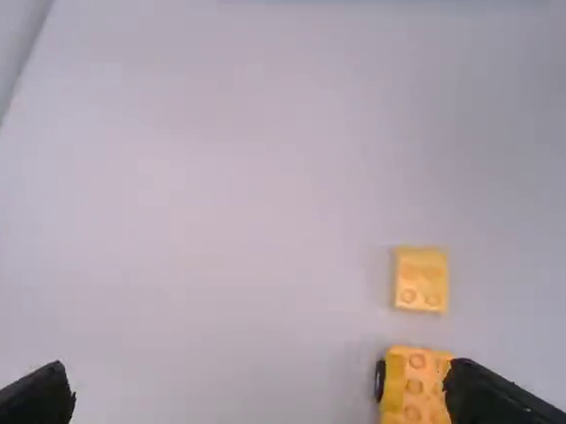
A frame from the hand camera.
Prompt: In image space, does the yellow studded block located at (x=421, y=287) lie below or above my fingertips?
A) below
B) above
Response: B)

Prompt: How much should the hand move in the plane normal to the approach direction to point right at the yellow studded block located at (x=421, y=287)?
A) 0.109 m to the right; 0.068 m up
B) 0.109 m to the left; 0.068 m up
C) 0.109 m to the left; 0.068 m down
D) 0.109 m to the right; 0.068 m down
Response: D)

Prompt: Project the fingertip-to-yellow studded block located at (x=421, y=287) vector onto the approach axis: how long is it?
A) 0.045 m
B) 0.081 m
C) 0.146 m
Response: C)

